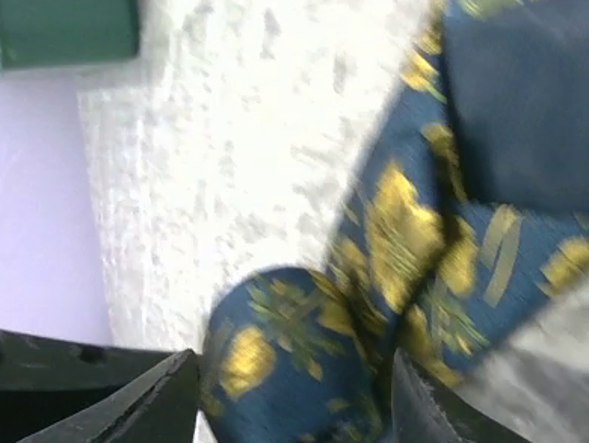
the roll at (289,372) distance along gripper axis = 6 mm
